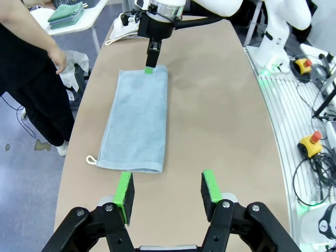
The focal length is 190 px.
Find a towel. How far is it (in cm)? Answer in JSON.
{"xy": [137, 120], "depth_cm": 53.0}
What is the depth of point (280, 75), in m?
0.830
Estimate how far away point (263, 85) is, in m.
0.806
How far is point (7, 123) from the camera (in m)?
1.562
